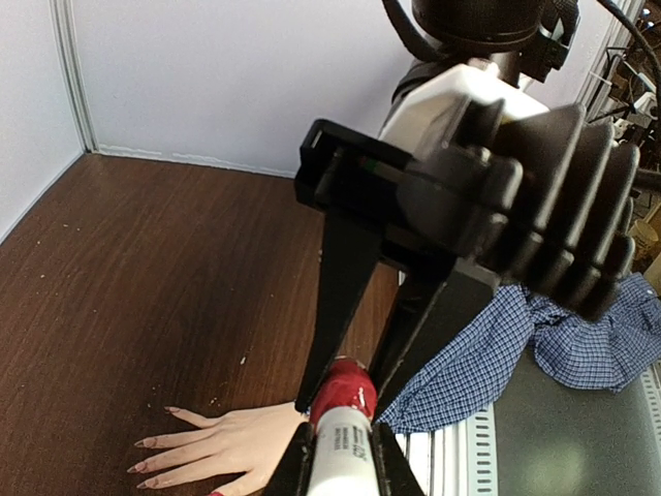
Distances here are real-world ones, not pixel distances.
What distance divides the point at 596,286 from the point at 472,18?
0.112 meters

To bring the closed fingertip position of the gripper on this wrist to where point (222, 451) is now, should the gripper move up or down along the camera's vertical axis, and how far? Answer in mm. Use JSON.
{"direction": "down", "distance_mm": 129}

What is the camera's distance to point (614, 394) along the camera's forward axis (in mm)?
402

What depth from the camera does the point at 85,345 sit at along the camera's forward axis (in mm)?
354

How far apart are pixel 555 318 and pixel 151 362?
21.34 inches

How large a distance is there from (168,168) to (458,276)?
65.3 cm

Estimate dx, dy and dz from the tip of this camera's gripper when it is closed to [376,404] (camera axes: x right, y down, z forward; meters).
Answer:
(0.013, 0.002, 0.031)

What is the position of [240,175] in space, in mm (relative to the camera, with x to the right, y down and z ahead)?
(-187, -156, 622)

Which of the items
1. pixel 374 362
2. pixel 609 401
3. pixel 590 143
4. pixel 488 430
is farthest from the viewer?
pixel 609 401

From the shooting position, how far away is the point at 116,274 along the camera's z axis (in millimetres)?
434

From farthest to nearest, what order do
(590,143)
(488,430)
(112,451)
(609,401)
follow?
(609,401) > (488,430) > (112,451) > (590,143)

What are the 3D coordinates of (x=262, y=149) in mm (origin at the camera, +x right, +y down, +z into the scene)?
(-150, -212, 642)

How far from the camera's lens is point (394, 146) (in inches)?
4.48

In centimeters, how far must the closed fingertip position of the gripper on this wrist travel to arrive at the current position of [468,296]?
6.1

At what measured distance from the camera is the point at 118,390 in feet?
1.079

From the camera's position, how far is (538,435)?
0.357 metres

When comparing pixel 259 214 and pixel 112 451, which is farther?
pixel 259 214

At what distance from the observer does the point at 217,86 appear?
0.556 m

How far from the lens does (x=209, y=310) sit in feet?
1.389

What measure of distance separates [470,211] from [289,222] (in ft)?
1.724

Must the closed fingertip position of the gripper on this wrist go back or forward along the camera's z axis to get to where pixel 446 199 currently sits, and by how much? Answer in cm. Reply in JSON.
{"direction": "back", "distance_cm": 5.1}

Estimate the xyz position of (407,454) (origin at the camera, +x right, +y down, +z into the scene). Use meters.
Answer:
(0.074, 0.215, 0.337)

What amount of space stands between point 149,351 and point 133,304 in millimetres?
78

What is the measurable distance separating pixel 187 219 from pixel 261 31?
1.100 ft

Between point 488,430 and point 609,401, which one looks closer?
point 488,430

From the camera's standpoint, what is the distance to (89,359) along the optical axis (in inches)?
13.54
